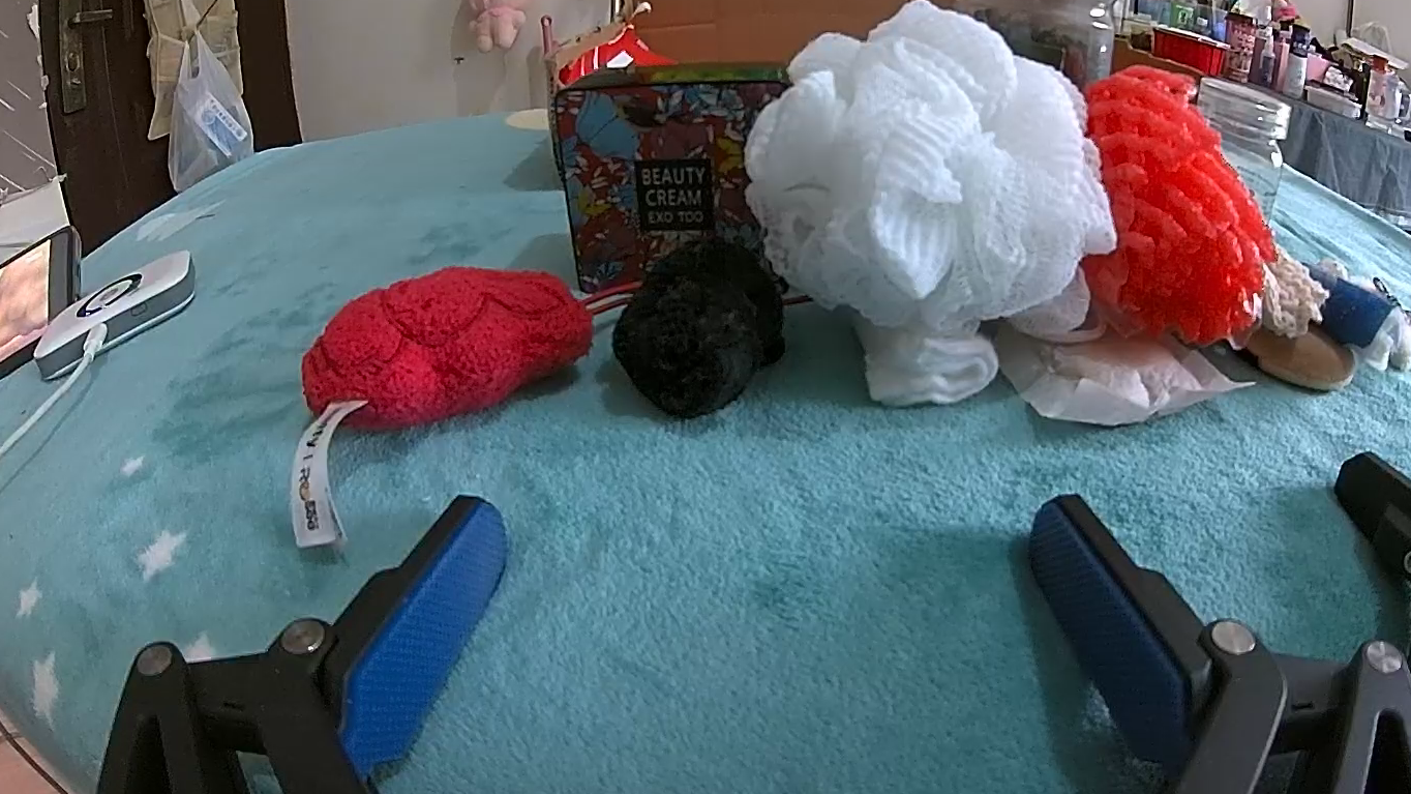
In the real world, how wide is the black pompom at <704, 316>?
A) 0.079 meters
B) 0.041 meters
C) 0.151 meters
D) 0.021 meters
B) 0.041 meters

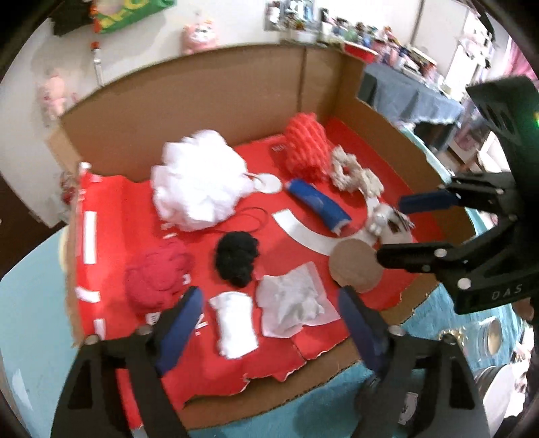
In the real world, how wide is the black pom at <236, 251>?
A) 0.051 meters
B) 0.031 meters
B) 0.031 meters

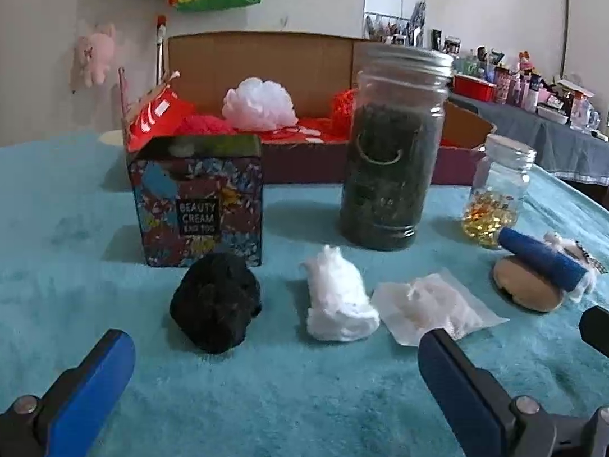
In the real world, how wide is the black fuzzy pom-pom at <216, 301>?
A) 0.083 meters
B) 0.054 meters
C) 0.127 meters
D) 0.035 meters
D) 0.035 meters

